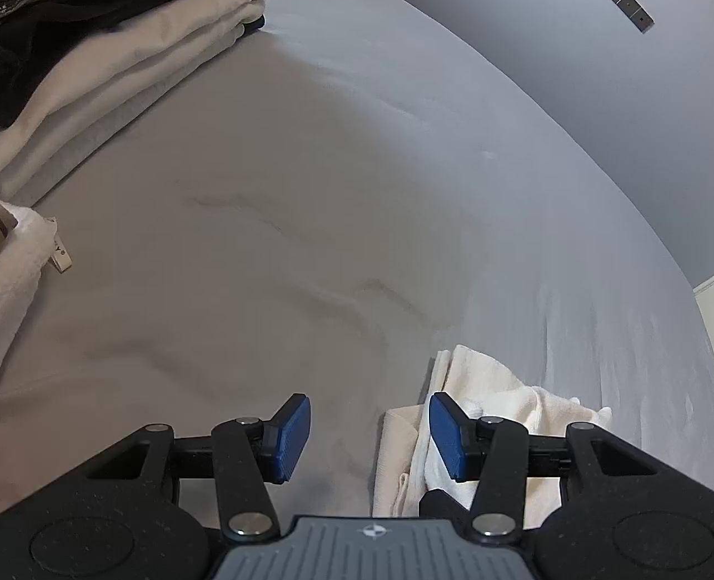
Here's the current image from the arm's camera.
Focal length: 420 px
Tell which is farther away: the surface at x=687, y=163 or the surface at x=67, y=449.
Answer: The surface at x=687, y=163.
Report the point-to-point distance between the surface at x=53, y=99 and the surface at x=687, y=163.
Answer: 2.312 m.
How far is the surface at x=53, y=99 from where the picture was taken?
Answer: 0.150 m.
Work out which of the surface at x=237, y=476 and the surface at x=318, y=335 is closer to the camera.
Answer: The surface at x=237, y=476.
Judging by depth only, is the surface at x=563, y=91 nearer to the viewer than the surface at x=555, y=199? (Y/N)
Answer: N.
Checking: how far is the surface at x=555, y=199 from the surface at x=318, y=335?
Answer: 0.527 m.
